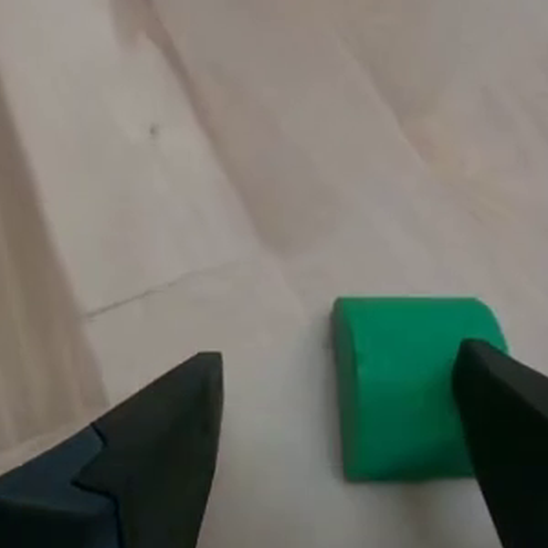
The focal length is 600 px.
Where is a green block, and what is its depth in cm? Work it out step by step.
Pixel: (400, 335)
Edges: (419, 298), (419, 479)
Apparent size = 479 - 298 = 181 px
True size ≈ 3.4 cm
Depth = focal length * true size / apparent size = 600 * 3.4 / 181 = 11.3 cm
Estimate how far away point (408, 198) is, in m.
0.139
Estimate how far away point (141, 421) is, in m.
0.076
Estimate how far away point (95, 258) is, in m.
0.128
